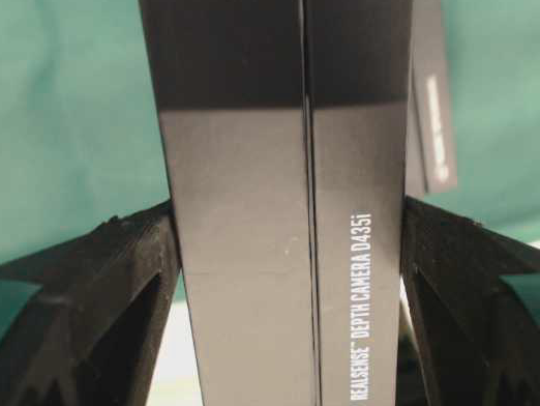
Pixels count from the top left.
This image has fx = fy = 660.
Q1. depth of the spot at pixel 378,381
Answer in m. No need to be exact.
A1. 0.17 m.

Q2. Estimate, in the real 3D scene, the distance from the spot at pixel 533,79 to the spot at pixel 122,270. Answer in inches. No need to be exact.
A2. That's roughly 18 in.

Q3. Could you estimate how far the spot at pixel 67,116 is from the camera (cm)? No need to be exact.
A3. The camera is 45 cm from the spot at pixel 67,116.

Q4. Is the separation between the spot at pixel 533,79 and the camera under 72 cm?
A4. yes

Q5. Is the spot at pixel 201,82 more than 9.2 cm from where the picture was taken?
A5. yes

